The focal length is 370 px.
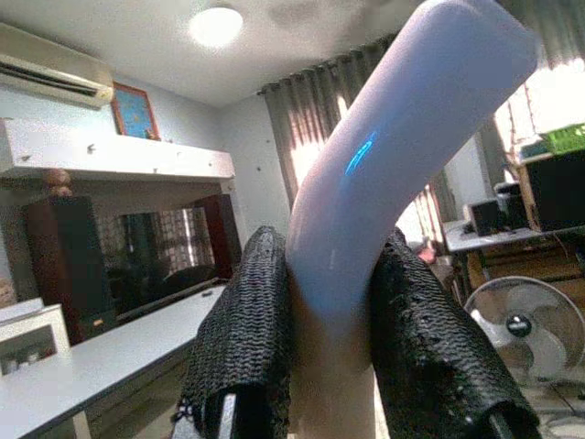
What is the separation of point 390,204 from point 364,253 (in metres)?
0.01

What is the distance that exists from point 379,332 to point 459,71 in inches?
1.93

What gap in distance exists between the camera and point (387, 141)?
0.07 metres

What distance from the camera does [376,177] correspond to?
68 millimetres

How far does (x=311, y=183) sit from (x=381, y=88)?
22 millimetres

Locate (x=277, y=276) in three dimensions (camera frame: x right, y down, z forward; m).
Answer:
(-0.003, 0.011, 0.072)

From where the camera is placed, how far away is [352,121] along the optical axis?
7.1 centimetres

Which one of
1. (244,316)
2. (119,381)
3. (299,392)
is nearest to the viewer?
(244,316)

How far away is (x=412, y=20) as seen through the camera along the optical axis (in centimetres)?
7.1

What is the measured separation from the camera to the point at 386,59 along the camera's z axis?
0.07m

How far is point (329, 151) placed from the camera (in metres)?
0.07

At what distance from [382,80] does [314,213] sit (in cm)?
2.8

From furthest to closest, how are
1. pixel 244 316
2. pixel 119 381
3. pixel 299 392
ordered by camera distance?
pixel 119 381 → pixel 299 392 → pixel 244 316

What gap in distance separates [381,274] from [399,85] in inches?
1.41

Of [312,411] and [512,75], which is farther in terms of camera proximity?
[312,411]

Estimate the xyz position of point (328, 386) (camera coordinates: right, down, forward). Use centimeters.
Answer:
(0.8, 3.7, 8.2)

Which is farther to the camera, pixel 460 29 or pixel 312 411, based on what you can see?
pixel 312 411

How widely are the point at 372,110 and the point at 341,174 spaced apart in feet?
0.04

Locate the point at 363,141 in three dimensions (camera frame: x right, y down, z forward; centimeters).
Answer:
(1.3, -1.4, 6.8)

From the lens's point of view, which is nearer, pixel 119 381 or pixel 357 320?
pixel 357 320

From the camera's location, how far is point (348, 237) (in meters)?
0.07

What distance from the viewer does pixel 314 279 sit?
73mm

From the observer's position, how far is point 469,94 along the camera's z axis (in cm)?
6.6
